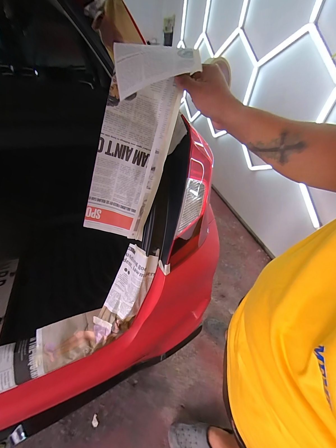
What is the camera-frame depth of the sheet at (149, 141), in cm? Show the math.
Opposite edges: (161, 45), (128, 238)
Actual size parallel to the image plane ≈ 41.1 cm
Size in the image = √((161 - 128)² + (238 - 45)²) = 196 px
Focal length ≈ 200 px
Distance = focal length · actual size / size in the image = 200 · 41.1 / 196 = 41.9 cm
